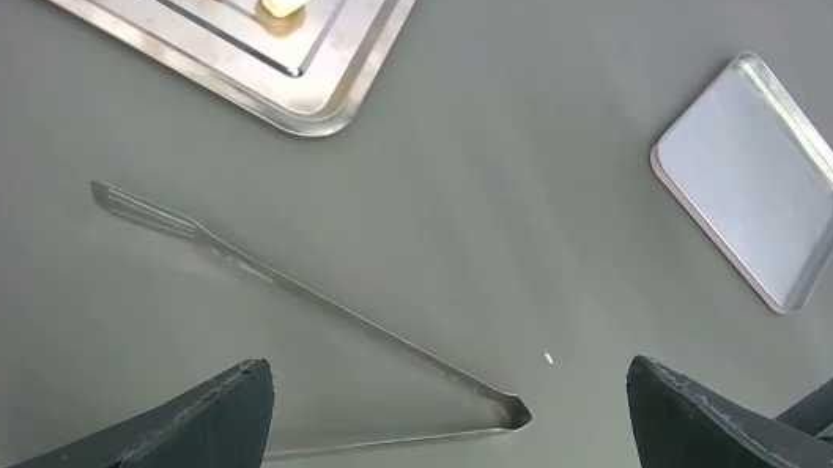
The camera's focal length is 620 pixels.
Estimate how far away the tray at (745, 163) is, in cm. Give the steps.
True size ≈ 18.9 cm
Edge pixels: (695, 102), (829, 257)
Apparent size = sqrt((829 - 695)^2 + (257 - 102)^2) = 205 px
Distance = focal length * true size / apparent size = 620 * 18.9 / 205 = 57.2 cm
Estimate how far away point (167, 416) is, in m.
0.11
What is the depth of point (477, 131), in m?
0.43
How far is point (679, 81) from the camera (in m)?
0.53
